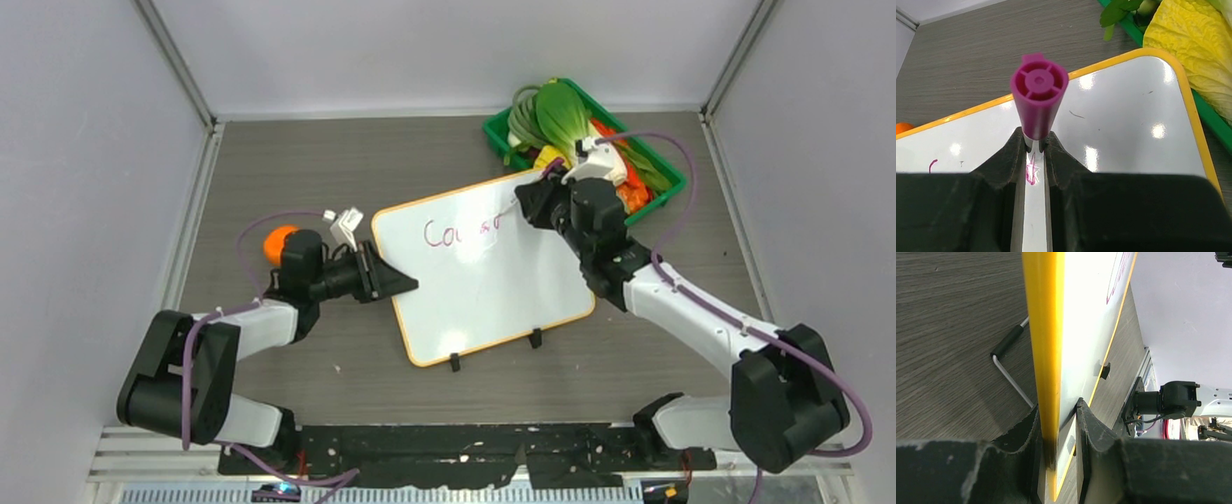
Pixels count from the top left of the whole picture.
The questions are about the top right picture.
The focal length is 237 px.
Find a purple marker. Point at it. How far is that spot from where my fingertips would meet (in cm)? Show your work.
Where the fingertips would meet: pixel (1035, 135), depth ~ 14.9 cm
Purple marker: pixel (1038, 98), depth ~ 6.2 cm
Forward = object depth - fingertip depth = 6.2 - 14.9 = -8.7 cm
Right of the fingertips ~ 0.2 cm
Down from the fingertips ~ -2.0 cm
Distance = sqrt(forward**2 + right**2 + down**2) = sqrt((-8.7)**2 + 0.2**2 + (-2.0)**2) = 8.9 cm
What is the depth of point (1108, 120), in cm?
17.6
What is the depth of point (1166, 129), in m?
0.163
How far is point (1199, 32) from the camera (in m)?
0.211
